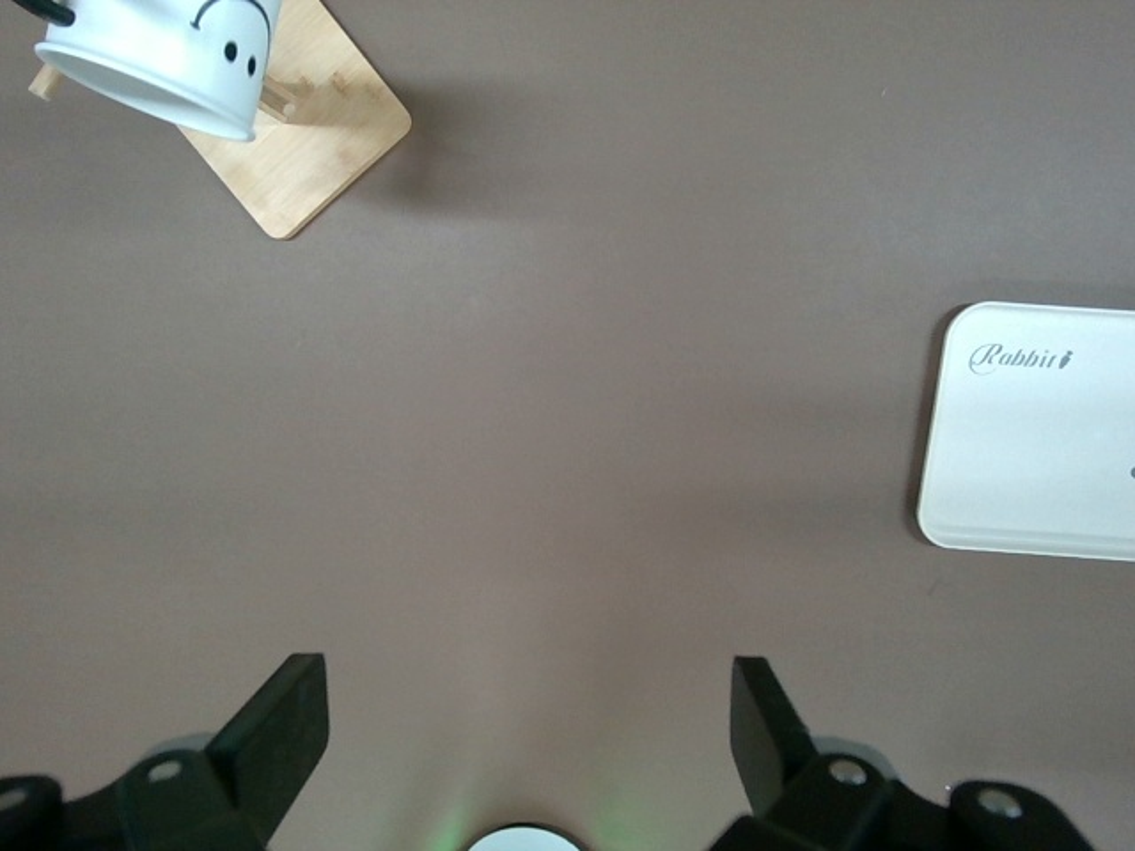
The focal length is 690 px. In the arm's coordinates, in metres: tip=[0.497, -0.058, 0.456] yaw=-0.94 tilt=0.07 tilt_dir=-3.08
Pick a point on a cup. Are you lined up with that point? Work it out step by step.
Cup: at (180, 61)
Going straight down, the gripper lands at: (580, 427)
Error right in the picture ≈ -0.172 m
Error up in the picture ≈ 0.212 m
Picture right, in the arm's axes = (cos(yaw), sin(yaw)) = (cos(-0.94), sin(-0.94)) = (0.590, -0.808)
Picture up, in the arm's axes = (-sin(yaw), cos(yaw)) = (0.808, 0.590)
Move = error right × picture right + error up × picture up = -0.172 × (0.590, -0.808) + 0.212 × (0.808, 0.590) = (0.070, 0.264) m
Target = tip + move = (0.497, -0.058) + (0.070, 0.264) = (0.567, 0.206) m
Distance to move = √(0.070² + 0.264²) = 0.273 m
Lined up (within 0.02 m)? 0.273 ≥ 0.02, so no
